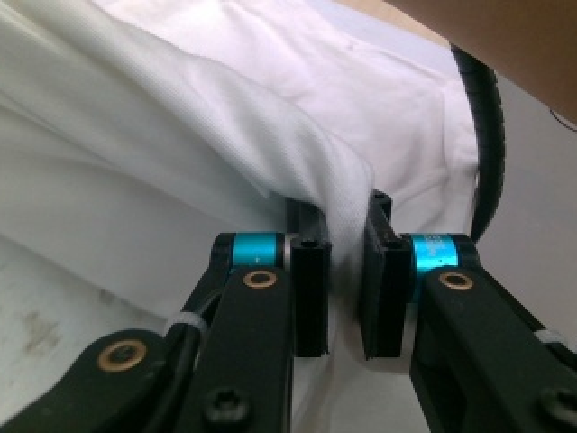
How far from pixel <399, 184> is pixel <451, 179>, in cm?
around 4.4 cm
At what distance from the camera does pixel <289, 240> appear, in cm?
around 9.0 cm
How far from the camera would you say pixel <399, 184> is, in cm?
around 27.3 cm
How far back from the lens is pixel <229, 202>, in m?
around 0.128 m
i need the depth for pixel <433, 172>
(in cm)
around 28.5 cm
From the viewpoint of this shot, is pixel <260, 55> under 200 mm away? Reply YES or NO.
NO
